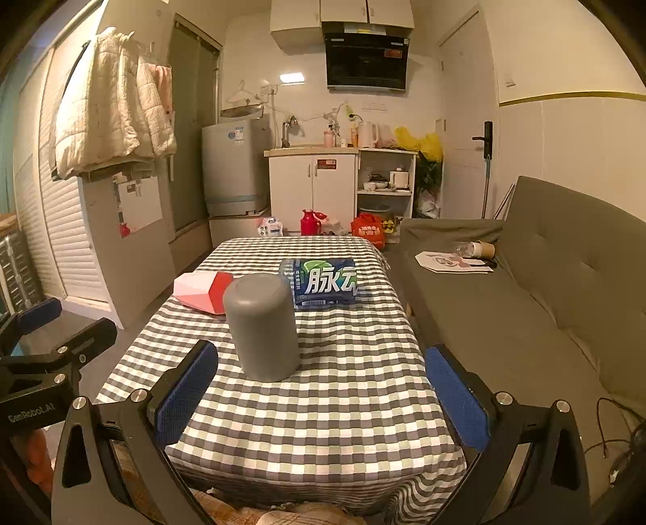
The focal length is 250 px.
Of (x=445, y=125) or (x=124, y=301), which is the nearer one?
(x=124, y=301)

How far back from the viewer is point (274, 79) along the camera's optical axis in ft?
6.065

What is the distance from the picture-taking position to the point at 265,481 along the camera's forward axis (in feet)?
0.482

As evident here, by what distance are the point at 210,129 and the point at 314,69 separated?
114.5cm

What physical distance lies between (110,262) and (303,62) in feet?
7.565

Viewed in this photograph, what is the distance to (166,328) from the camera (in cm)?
31.6

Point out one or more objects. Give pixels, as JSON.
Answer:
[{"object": "grey sofa", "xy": [545, 291]}, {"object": "blue-labelled water bottle", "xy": [325, 282]}]

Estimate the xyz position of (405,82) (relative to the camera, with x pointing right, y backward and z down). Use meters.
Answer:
(0.745, -1.690, -1.703)

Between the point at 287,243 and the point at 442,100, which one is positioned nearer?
the point at 287,243

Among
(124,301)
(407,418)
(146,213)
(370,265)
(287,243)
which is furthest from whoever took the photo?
(146,213)

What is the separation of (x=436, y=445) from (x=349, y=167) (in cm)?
193.6

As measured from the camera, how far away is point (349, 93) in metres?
1.881

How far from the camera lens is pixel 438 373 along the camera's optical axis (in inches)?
3.53

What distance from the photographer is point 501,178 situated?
1090 mm

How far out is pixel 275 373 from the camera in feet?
0.795

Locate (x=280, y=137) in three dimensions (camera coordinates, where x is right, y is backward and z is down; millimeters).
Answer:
(-407, -2100, -1271)

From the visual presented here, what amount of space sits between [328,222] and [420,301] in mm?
1102

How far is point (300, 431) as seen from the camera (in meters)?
0.192
